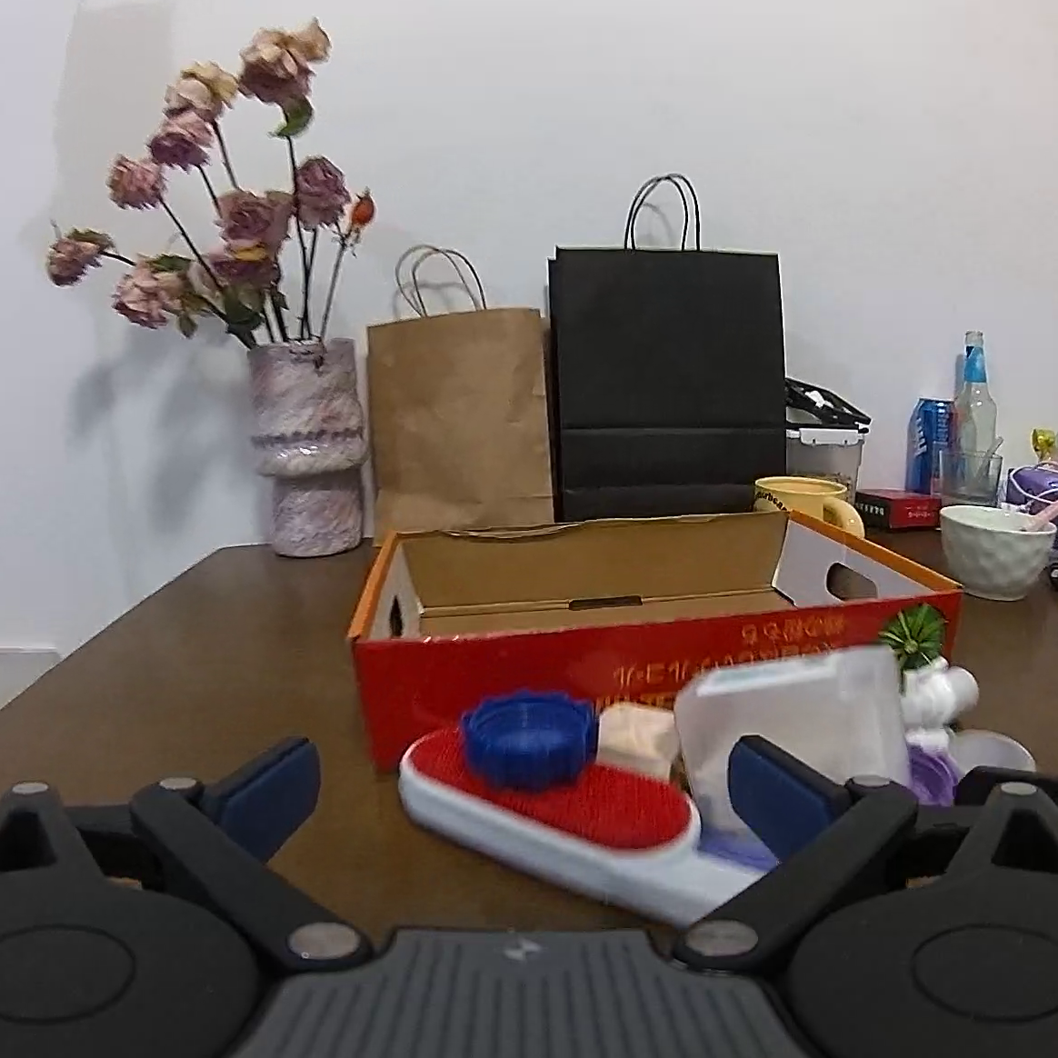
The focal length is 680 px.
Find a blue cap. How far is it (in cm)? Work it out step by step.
Location: (526, 739)
Endpoints: (464, 741), (597, 741)
Size in the image = 597 − 464 = 133 px
Physical size ≈ 5.2 cm
Depth = focal length × physical size ÷ size in the image = 680 × 5.2 ÷ 133 = 26.6 cm
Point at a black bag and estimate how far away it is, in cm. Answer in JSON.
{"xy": [667, 357], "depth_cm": 67.9}
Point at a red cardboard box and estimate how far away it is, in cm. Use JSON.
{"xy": [637, 632], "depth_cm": 30.7}
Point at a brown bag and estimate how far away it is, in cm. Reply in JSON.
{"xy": [455, 386], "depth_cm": 72.9}
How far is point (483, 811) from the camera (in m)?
0.243
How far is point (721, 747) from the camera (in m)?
0.238
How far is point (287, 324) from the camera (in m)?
0.716
